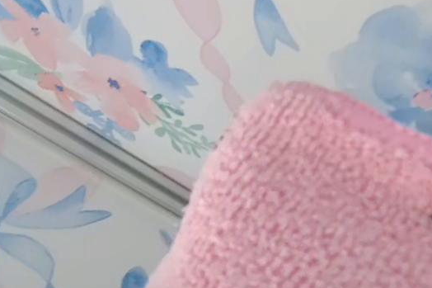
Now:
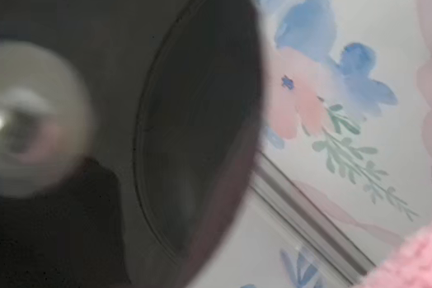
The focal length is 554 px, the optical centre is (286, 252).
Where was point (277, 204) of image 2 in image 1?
[146, 190]
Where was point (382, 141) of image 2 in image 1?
[202, 117]
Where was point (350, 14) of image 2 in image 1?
[132, 18]
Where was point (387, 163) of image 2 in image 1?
[216, 135]
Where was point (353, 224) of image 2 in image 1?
hidden
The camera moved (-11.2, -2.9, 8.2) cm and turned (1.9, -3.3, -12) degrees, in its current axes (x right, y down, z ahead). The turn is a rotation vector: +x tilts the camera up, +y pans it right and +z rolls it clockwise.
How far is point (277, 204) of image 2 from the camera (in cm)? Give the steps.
In image 1: (146, 190)
Lens distortion: small
Without the rotation = (146, 190) rotated by (-1.9, 3.3, 12) degrees = (193, 185)
Shift in x = 193 - 277 = -84 px
Pixels from centre = 193 - 286 = -93 px
Depth = (focal length * move right - pixels from centre * move ahead) / shift = (554 * (-11.2) - (-93) * 8.2) / (-84) = (-6204.8 - (-762.6)) / (-84) = -5442.2 / (-84) = 64.8 cm
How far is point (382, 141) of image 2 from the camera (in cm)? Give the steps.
In image 1: (202, 117)
Lens distortion: small, but non-square pixels can throw off triangulation
Estimated depth: about 49.8 cm
